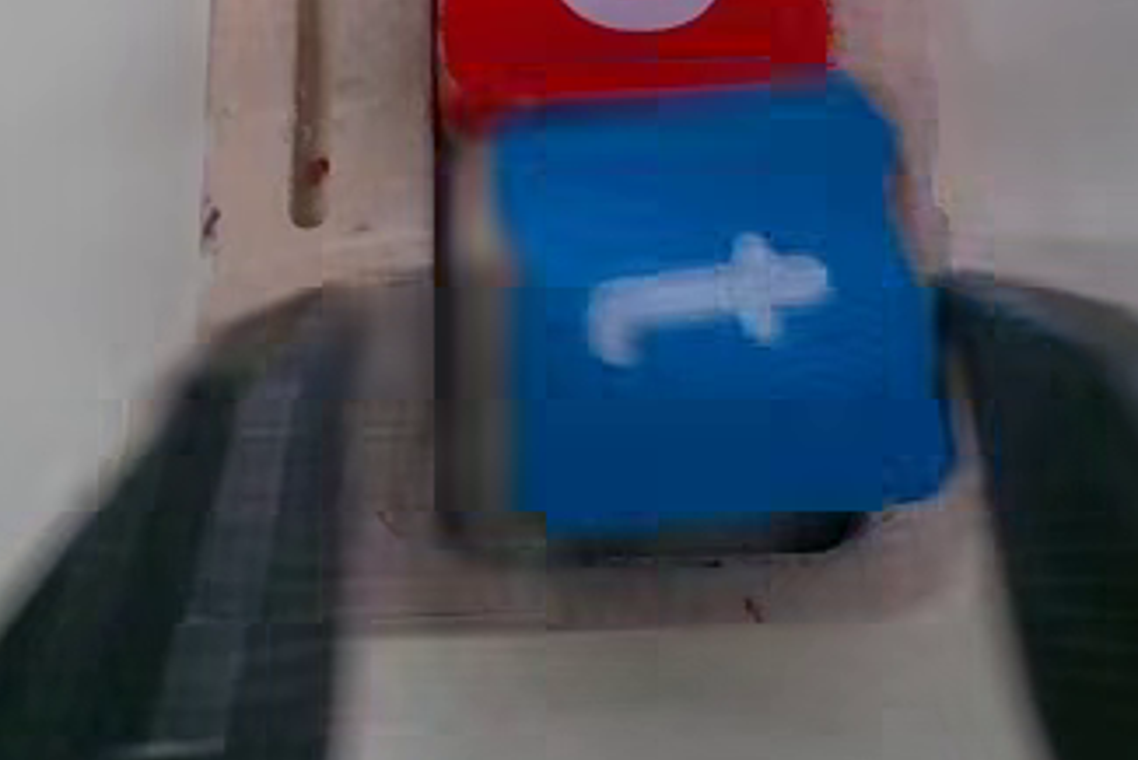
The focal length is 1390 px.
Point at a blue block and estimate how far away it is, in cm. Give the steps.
Position in the image: (723, 316)
Edges: (695, 95), (736, 523)
Span in pixels = sqrt((736 - 695)^2 + (523 - 95)^2) = 430 px
True span ≈ 3.3 cm
Depth = focal length * true span / span in pixels = 1390 * 3.3 / 430 = 10.7 cm
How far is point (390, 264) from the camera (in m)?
0.111
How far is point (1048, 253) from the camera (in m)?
0.118
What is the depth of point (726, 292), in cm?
9.9
